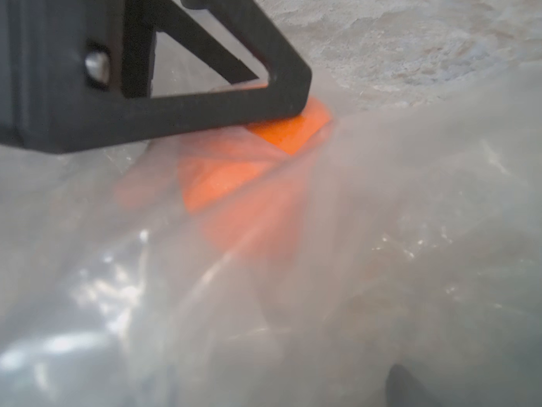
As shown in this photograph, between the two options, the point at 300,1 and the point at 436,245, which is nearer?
the point at 436,245

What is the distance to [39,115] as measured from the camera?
0.069m

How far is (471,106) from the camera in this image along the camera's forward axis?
0.163 metres

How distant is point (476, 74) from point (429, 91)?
32 mm

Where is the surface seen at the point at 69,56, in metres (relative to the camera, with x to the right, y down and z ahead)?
(-0.050, -0.033, 0.069)

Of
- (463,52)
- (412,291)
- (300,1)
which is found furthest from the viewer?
(300,1)

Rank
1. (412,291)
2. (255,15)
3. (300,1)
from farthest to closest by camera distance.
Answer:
1. (300,1)
2. (412,291)
3. (255,15)

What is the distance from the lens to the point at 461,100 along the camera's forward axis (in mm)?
167

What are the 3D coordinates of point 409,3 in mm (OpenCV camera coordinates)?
(125, -166, 244)

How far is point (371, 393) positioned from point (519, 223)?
0.099 m

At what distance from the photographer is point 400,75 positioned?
0.195 metres

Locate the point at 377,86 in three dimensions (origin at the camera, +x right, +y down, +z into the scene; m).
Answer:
(0.078, -0.079, 0.195)

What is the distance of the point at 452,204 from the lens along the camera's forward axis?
0.423 ft

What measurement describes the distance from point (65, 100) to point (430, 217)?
0.147 m

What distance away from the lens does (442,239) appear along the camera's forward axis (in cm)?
12.1

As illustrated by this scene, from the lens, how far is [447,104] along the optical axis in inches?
6.61

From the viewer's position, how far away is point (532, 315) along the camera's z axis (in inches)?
3.77

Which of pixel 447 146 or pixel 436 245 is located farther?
pixel 447 146

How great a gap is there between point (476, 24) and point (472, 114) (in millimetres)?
96

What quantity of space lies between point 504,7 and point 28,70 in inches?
11.73

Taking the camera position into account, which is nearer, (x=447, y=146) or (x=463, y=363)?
(x=463, y=363)

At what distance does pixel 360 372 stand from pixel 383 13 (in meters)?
0.274

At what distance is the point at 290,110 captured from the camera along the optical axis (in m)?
0.099
